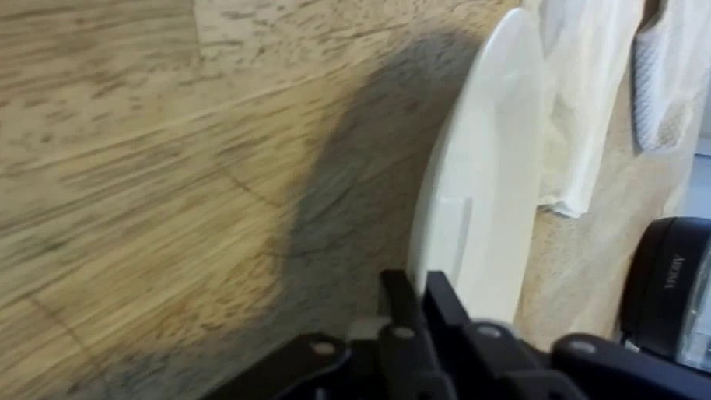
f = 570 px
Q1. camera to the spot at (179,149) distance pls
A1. 0.134 metres

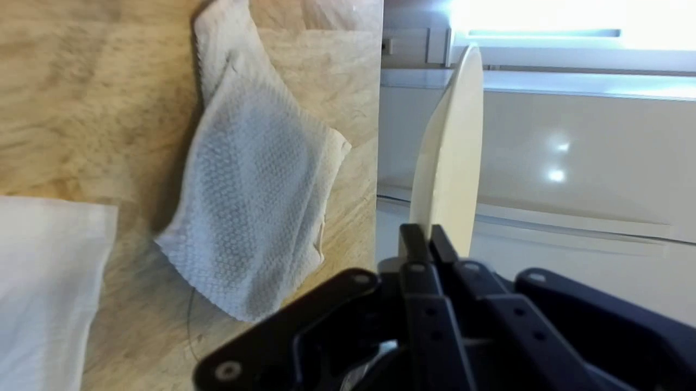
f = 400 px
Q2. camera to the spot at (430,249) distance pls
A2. 0.144 metres

